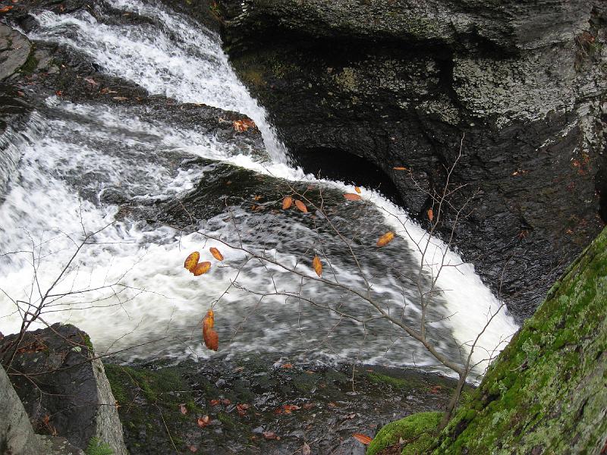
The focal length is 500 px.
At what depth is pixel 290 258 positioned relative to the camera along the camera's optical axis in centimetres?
561

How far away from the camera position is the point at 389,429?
10.6 feet

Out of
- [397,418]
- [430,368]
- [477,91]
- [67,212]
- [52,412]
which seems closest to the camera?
[52,412]

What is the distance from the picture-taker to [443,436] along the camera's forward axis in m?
2.17

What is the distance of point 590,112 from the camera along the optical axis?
7.27 m

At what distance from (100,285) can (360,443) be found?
3090mm

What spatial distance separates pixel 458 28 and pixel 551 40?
1239mm

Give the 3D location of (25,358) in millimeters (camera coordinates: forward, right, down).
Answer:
(3094, -1731, 815)

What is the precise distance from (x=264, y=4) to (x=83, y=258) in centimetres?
467

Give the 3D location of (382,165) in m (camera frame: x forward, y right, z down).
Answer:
(7.84, 1.25, -0.97)

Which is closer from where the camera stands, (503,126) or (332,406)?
(332,406)

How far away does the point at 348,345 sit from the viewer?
182 inches

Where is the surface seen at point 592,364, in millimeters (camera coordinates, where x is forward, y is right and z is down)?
(1438, 836, 396)

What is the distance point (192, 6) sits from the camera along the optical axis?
872 cm

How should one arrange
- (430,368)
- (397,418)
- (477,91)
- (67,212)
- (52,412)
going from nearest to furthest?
(52,412), (397,418), (430,368), (67,212), (477,91)

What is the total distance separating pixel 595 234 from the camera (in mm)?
7387

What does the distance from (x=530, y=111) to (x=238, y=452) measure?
19.6ft

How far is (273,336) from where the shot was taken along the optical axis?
15.1 ft

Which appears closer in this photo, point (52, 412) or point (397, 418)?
point (52, 412)

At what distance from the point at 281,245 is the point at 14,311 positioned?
9.00 feet

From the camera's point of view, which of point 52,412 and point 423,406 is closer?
point 52,412

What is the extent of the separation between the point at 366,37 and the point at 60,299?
17.2ft

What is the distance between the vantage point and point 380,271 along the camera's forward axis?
5.78 metres
